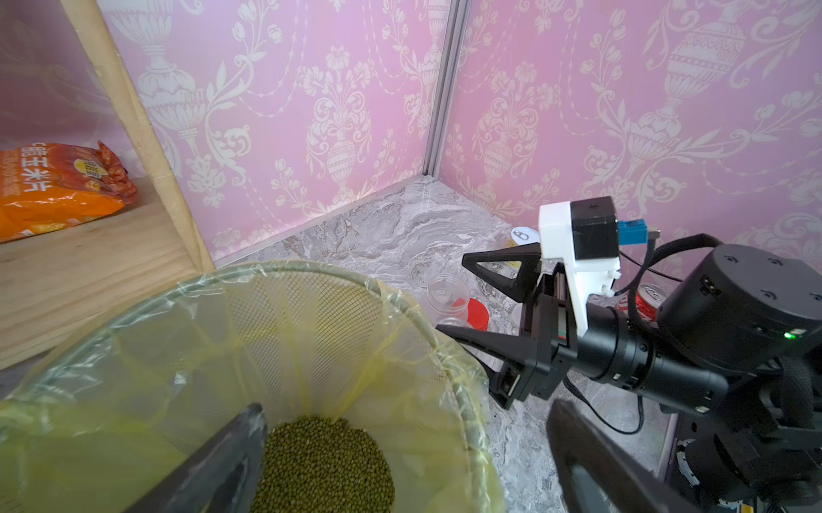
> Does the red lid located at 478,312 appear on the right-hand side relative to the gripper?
Yes.
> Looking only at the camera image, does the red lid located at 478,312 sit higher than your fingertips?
Yes.
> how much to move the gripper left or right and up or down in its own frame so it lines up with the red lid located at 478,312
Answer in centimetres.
It's 12.4 centimetres right and 23.2 centimetres down in the gripper's frame.
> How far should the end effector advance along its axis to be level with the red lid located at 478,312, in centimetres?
Roughly 34.8 centimetres ahead of the tips.
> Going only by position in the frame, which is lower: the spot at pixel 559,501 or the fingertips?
In the frame, the spot at pixel 559,501 appears lower than the fingertips.
